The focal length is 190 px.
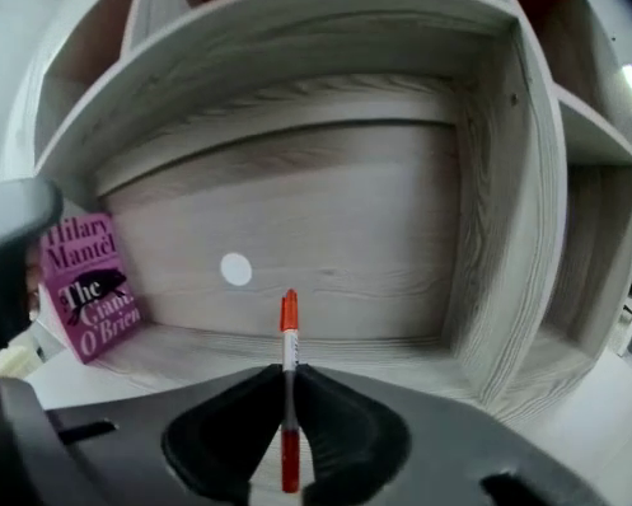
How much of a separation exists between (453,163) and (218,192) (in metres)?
0.297

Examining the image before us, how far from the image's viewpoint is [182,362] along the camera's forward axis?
208 millimetres

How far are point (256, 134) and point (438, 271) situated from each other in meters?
0.282

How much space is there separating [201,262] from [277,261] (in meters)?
0.123

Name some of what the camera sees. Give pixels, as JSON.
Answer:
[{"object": "red marker", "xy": [288, 335]}]

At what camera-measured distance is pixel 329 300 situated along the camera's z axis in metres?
0.258

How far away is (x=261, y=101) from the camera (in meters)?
0.184

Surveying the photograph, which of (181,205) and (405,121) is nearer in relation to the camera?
(405,121)

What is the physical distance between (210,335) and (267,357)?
0.123 meters

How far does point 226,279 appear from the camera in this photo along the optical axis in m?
0.263

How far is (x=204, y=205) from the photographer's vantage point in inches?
9.34

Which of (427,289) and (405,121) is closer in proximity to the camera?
(405,121)

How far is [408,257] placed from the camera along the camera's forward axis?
23.5cm

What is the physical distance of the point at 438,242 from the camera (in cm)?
22.7

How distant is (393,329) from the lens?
0.850 feet

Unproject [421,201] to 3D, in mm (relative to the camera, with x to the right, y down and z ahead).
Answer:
(126, -62, 217)

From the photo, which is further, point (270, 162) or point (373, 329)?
point (373, 329)

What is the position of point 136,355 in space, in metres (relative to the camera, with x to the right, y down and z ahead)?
(-0.290, 0.164, 0.205)
